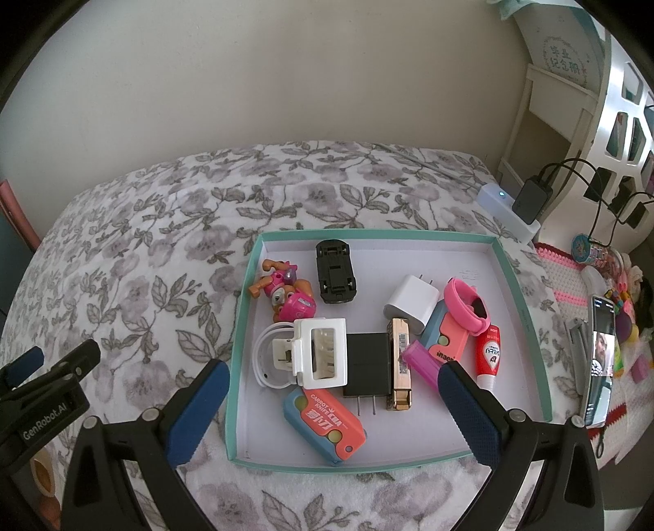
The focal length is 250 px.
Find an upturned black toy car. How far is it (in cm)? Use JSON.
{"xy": [335, 270], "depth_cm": 24.5}
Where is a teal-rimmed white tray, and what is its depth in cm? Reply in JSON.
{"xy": [241, 347], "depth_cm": 21.3}
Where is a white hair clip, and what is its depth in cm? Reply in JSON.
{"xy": [323, 351], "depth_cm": 18.7}
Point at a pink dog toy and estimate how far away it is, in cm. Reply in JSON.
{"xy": [286, 294], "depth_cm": 22.3}
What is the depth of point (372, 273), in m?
0.274
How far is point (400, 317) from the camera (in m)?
0.230
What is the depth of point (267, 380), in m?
0.200
